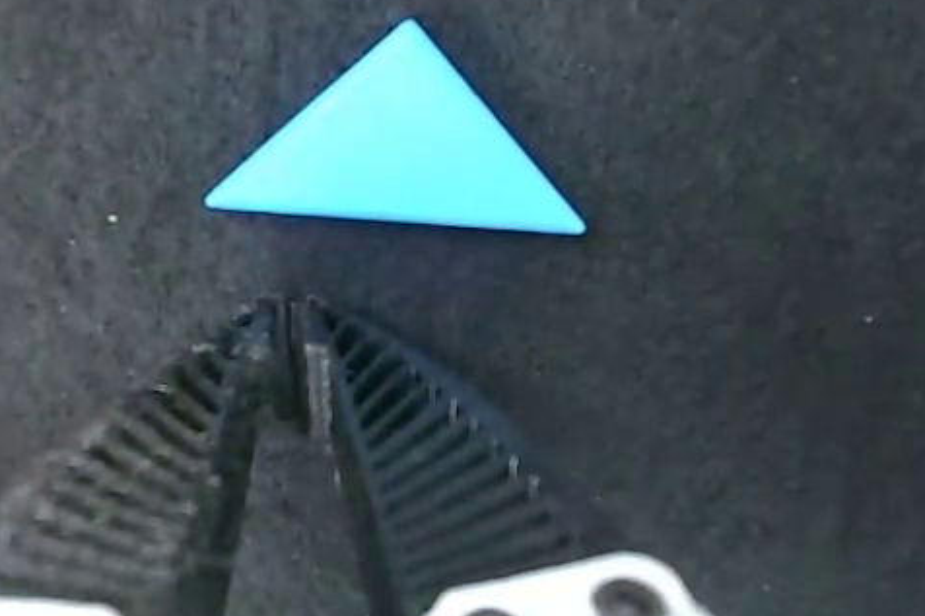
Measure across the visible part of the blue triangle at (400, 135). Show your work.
True size ~ 2.4 cm
Endpoints: (394, 220), (409, 20)
Size in the image = sqrt((409 - 394)**2 + (220 - 20)**2) = 201 px
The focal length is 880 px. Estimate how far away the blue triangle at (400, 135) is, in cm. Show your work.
Distance from the camera = focal length * true size / size in the image = 880 * 2.4 / 201 = 10.5 cm
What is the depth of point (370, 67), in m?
0.106
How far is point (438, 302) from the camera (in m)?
0.122
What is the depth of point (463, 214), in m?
0.110
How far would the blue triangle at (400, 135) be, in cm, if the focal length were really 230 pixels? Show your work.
Distance from the camera = focal length * true size / size in the image = 230 * 2.4 / 201 = 2.7 cm
